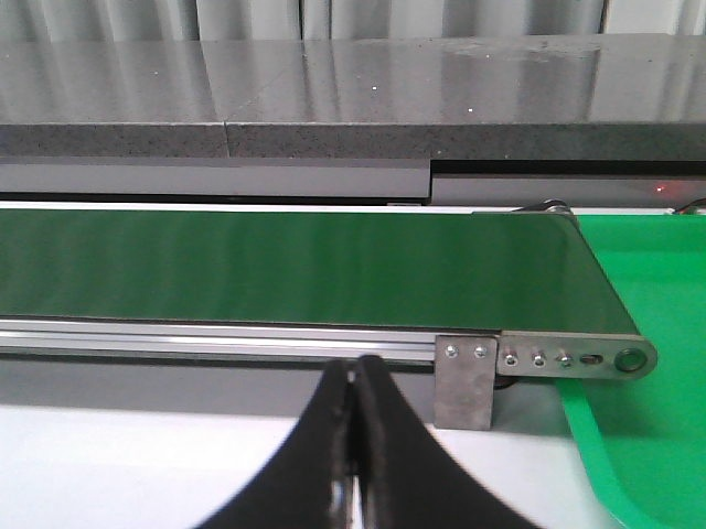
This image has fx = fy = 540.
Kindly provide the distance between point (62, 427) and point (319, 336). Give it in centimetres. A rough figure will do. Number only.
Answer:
18
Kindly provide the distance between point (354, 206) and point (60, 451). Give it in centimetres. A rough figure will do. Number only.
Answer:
38
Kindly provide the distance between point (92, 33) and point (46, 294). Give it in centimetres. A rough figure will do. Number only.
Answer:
106
